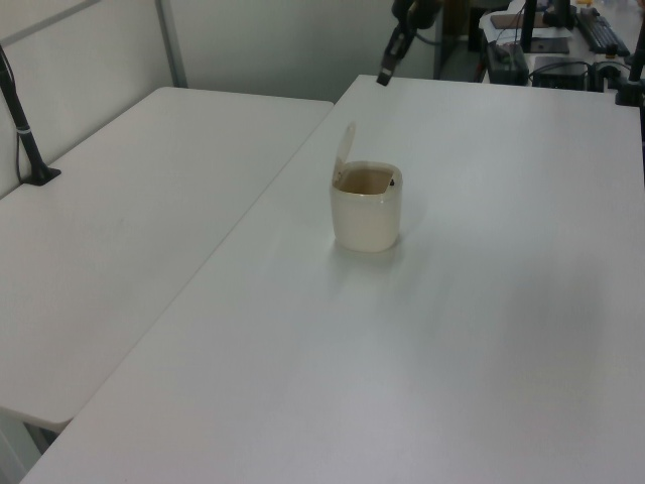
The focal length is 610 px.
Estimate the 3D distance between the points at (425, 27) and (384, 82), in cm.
13.0
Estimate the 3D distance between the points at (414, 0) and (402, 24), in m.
0.04
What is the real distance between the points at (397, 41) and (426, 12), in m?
0.06
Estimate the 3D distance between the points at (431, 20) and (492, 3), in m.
0.16
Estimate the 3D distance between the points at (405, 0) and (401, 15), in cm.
2.4
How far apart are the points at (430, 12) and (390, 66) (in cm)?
11.3
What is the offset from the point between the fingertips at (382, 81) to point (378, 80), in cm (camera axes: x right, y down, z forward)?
-0.8, 0.0, -0.6
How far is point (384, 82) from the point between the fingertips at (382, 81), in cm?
1.5
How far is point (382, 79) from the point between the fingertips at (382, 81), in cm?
1.7
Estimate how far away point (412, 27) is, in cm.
98.7
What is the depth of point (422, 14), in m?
0.97
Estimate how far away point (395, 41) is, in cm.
100.2
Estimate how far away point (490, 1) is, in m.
0.83
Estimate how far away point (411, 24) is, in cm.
98.4
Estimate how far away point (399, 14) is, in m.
0.98
